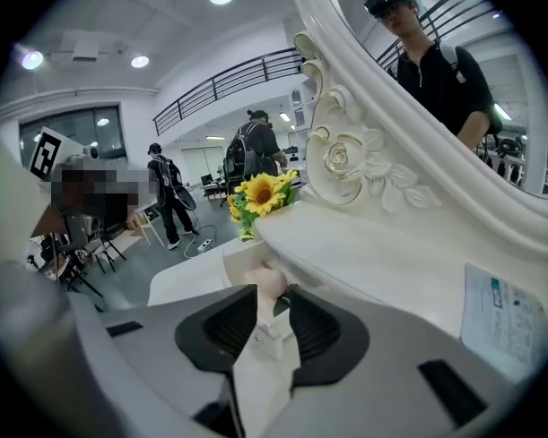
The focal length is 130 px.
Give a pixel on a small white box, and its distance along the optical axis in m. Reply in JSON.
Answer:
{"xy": [269, 337], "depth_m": 0.098}

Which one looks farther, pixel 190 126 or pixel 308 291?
pixel 190 126

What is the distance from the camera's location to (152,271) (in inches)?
58.59

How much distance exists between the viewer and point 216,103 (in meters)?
2.914

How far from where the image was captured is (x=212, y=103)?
2922 millimetres

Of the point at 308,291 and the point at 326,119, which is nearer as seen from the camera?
the point at 308,291

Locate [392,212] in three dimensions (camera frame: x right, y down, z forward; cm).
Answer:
(16.3, -0.9, 15.2)

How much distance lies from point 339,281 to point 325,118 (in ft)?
0.767

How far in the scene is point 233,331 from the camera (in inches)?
2.95

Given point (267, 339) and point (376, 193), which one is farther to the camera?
point (376, 193)

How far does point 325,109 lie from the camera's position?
17.2cm

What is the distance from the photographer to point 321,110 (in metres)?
0.178

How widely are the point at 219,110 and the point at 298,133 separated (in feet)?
9.282

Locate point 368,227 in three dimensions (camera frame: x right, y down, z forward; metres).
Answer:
(0.143, 0.012, 0.182)

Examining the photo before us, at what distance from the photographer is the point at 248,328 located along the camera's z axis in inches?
3.59

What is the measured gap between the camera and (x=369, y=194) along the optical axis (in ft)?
0.567

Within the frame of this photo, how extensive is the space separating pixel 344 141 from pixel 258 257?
0.776 feet

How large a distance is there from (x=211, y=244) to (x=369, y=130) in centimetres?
210.0
